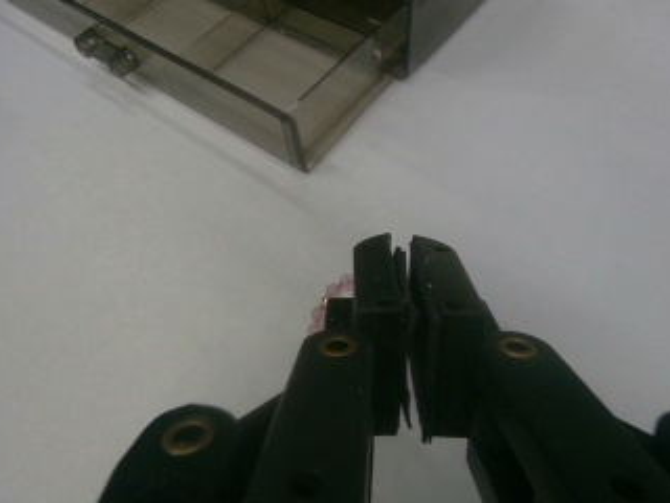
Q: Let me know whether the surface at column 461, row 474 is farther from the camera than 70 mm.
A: Yes
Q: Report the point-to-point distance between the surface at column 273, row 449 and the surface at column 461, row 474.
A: 101 mm
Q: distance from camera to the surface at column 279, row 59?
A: 228 mm
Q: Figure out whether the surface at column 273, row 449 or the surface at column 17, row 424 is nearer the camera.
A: The surface at column 273, row 449
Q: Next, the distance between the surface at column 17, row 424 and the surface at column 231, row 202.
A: 103 mm
